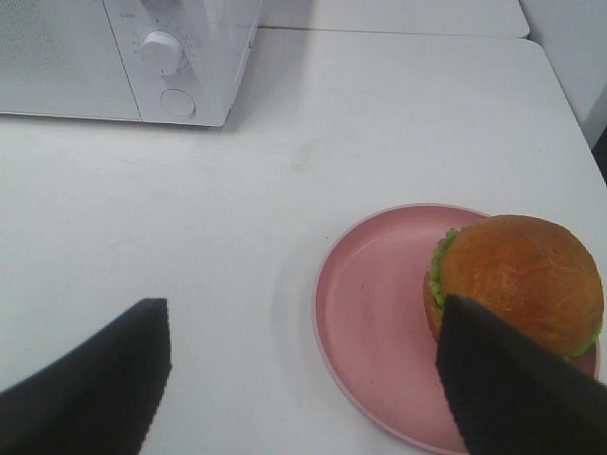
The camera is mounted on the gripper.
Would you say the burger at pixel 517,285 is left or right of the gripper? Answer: right
